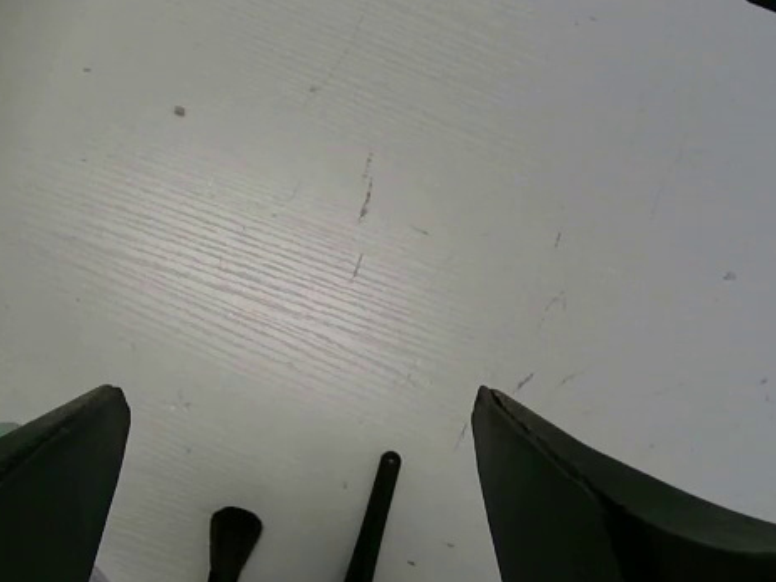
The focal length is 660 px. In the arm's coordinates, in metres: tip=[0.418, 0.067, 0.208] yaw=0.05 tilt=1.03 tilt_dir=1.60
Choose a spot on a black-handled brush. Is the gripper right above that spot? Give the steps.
Black-handled brush: pixel (235, 529)
Going straight down, the gripper lands at: (302, 413)
Gap right in the picture ~ -0.033 m
Gap up in the picture ~ -0.057 m
Picture right, in the arm's axes = (cos(yaw), sin(yaw)) = (cos(0.05), sin(0.05)) = (0.999, 0.050)
Picture up, in the arm's axes = (-sin(yaw), cos(yaw)) = (-0.050, 0.999)
Move = gap right * picture right + gap up * picture up = -0.033 * (0.999, 0.050) + (-0.057) * (-0.050, 0.999) = (-0.030, -0.059) m
Goal = tip + move = (0.418, 0.067) + (-0.030, -0.059) = (0.388, 0.008) m
Distance to move = sqrt((-0.030)**2 + (-0.059)**2) = 0.066 m
Lined up (within 0.02 m)? 0.066 >= 0.02, so no
